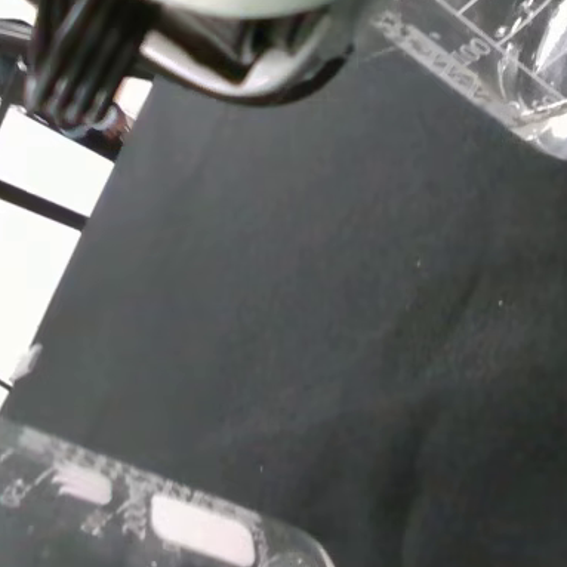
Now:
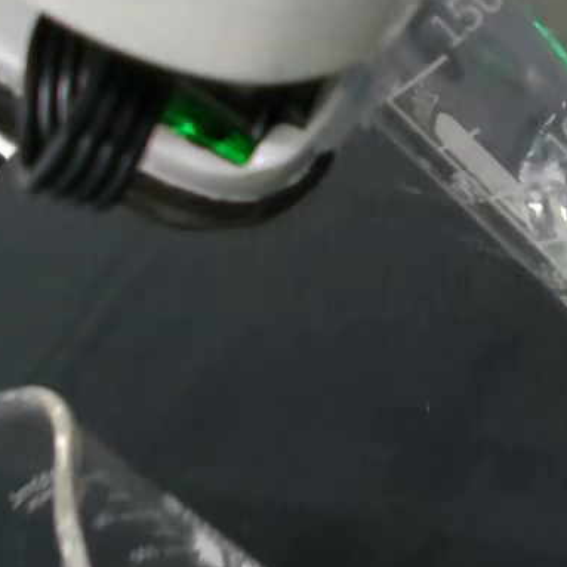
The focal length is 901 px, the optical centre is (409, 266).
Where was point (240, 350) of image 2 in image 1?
[254, 291]
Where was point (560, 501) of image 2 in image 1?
[563, 298]
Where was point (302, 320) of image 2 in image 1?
[302, 234]
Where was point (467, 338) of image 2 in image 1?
[449, 169]
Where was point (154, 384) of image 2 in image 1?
[190, 359]
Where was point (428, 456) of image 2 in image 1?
[423, 314]
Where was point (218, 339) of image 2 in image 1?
[237, 291]
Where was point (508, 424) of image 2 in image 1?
[498, 238]
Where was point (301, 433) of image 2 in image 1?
[307, 347]
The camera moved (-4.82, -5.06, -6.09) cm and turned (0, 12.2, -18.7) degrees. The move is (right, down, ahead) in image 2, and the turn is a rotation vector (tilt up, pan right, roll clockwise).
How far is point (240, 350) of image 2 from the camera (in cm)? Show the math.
Match in image 1: (254, 291)
Lens distortion: small
Corrected for the turn = (254, 291) rotated by (0, -12.2, 18.7) degrees = (49, 206)
Disparity in x = 49 - 240 = -191 px
Pixels from centre = 49 - 409 = -360 px
Depth = (focal length * move right - pixels from centre * move ahead) / disparity = (901 * (-4.82) - (-360) * (-6.09)) / (-191) = (-4342.82 - 2192.4) / (-191) = -6535.22 / (-191) = 34.2 cm
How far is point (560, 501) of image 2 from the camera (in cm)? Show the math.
Match in image 1: (563, 298)
Lens distortion: small
Corrected for the turn = (563, 298) rotated by (0, -12.2, 18.7) degrees = (355, 314)
Disparity in x = 355 - 560 = -205 px
Pixels from centre = 355 - 409 = -54 px
Depth = (focal length * move right - pixels from centre * move ahead) / disparity = (901 * (-4.82) - (-54) * (-6.09)) / (-205) = (-4342.82 - 328.86) / (-205) = -4671.68 / (-205) = 22.8 cm
